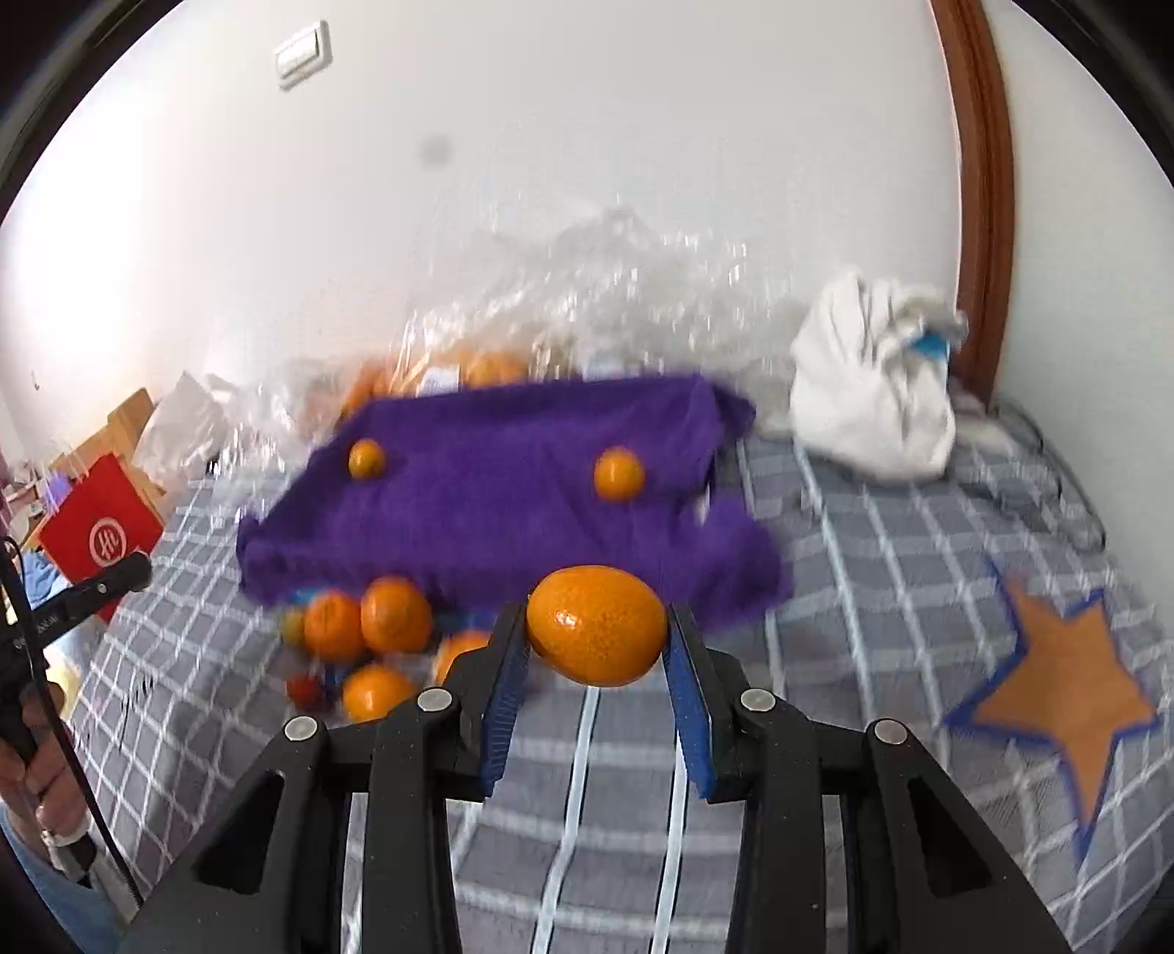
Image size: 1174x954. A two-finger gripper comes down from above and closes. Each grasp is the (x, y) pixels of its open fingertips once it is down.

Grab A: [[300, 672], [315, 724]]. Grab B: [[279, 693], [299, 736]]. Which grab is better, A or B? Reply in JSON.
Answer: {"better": "A", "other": "slips"}

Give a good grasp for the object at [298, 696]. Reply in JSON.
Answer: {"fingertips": [[285, 703], [338, 685]]}

